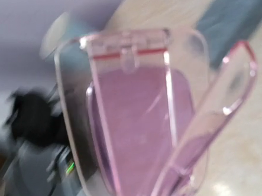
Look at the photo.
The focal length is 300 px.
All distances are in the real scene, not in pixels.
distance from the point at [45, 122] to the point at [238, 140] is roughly 12.1 inches
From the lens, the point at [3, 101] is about 18.8 inches away.
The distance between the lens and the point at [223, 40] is 13.6 inches.
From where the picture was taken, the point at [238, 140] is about 13.0 inches away.
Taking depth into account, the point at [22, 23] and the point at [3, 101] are 8.9 inches apart.
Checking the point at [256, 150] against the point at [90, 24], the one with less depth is the point at [256, 150].
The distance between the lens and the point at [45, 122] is 19.2 inches.
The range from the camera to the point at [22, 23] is 24.7 inches.
